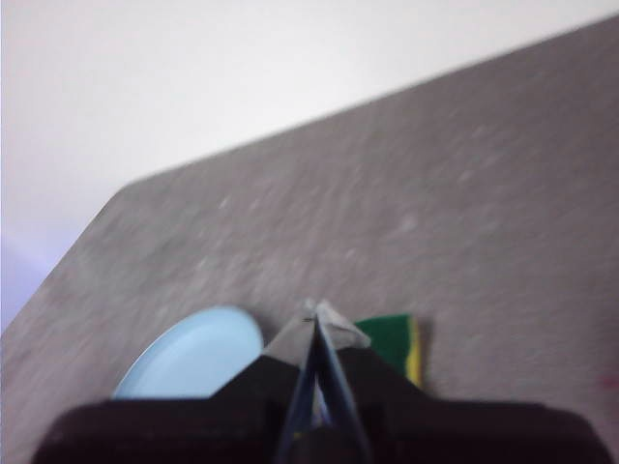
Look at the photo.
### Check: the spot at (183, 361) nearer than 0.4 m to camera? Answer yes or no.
no

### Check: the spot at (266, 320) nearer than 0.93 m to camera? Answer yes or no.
yes

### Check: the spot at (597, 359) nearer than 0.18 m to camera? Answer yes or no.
no

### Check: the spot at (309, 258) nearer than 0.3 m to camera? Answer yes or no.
no

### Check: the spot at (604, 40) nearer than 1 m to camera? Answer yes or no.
yes

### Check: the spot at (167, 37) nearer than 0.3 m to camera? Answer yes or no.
no

